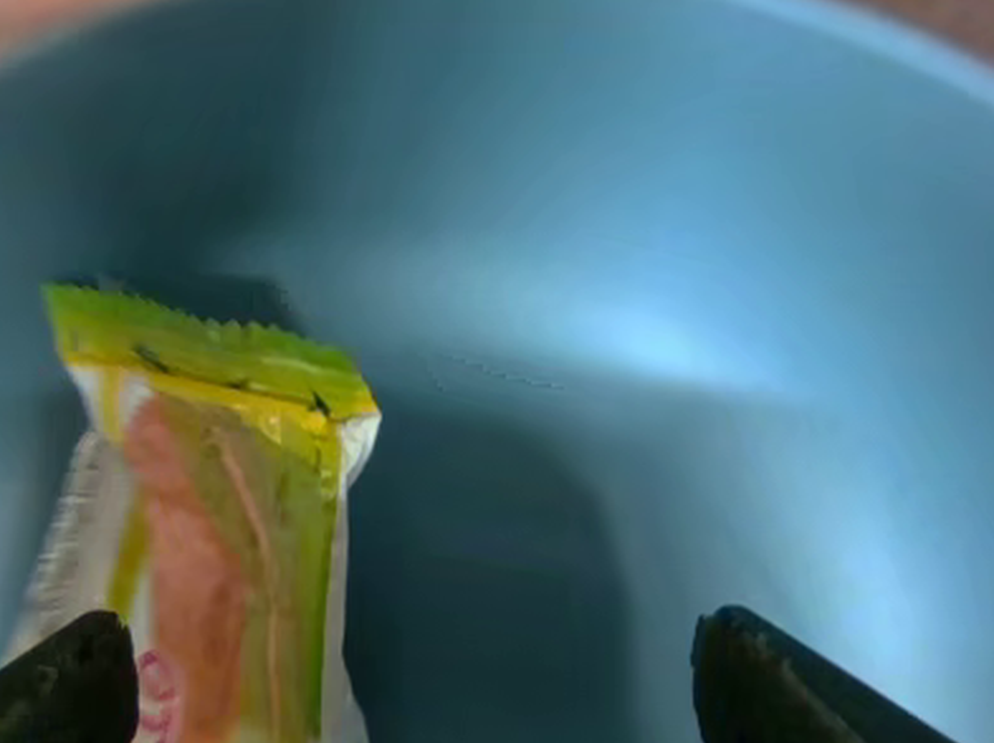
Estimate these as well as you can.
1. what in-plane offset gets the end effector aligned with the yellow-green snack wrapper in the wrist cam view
2.6 cm left, 0.6 cm up
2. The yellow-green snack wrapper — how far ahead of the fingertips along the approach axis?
approximately 1.3 cm
